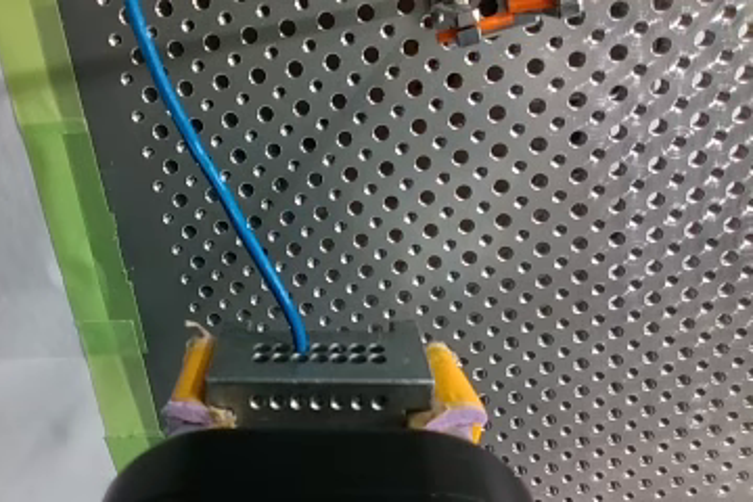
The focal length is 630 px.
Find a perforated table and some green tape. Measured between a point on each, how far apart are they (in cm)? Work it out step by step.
Perforated table: pixel (513, 260), depth: about 36.2 cm
Green tape: pixel (63, 210), depth: about 37.5 cm
Offset in the image plane: about 26.5 cm
Depth offset = 37.5 - 36.2 = 1.3 cm
Total distance = sqrt(offset in the image plane^2 + depth offset^2) = sqrt(26.5^2 + 1.3^2) = 26.5 cm
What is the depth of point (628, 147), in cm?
33.1
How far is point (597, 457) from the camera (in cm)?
41.4
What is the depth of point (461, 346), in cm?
38.8
